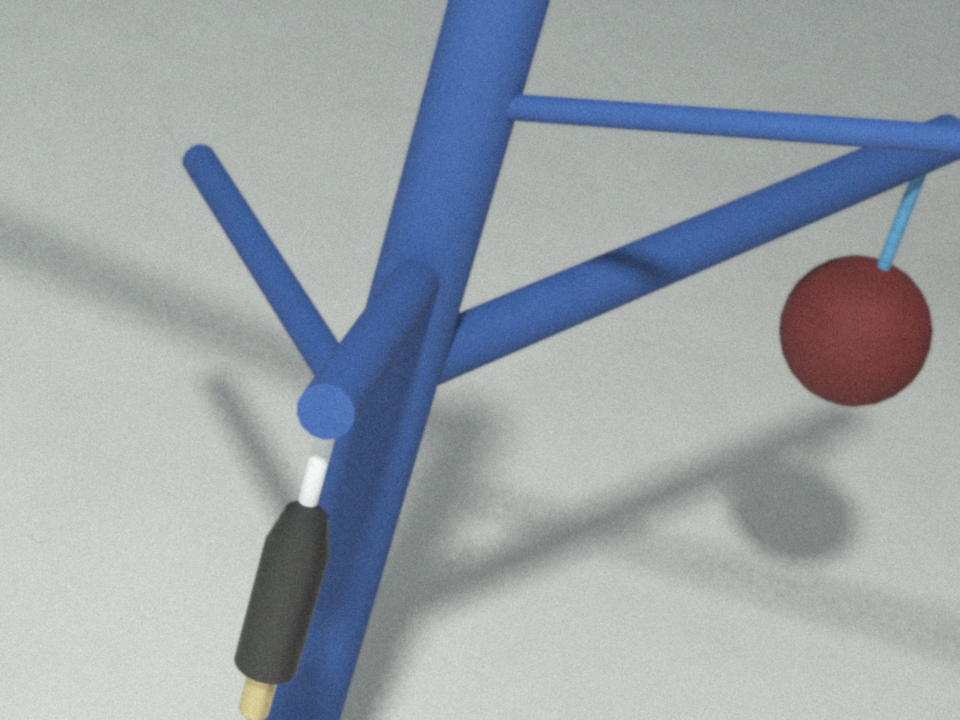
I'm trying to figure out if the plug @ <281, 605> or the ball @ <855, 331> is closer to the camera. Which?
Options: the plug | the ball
the plug
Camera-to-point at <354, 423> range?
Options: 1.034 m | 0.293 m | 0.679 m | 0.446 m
0.446 m
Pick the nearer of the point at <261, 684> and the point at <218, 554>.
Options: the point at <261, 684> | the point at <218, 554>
the point at <261, 684>
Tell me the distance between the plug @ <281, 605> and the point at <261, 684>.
0.019 m
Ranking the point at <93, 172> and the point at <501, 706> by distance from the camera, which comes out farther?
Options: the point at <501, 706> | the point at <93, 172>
the point at <93, 172>
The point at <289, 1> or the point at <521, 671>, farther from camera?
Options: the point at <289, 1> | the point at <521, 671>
the point at <289, 1>
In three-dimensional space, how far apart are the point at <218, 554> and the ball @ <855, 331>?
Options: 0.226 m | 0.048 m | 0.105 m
0.226 m
